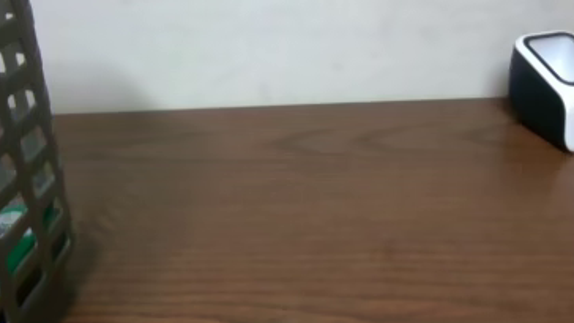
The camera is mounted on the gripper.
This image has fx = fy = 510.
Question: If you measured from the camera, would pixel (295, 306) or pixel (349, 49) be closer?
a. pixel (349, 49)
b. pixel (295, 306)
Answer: b

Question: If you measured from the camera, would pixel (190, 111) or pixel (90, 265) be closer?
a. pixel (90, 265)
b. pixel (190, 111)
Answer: a

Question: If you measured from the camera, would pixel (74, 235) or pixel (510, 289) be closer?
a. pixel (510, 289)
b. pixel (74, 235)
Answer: a

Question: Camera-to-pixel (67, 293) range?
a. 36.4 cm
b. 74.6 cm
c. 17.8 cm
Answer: a

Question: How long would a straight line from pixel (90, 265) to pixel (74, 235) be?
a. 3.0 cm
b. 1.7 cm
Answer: a

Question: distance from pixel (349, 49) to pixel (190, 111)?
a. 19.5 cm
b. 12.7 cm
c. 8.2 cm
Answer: a

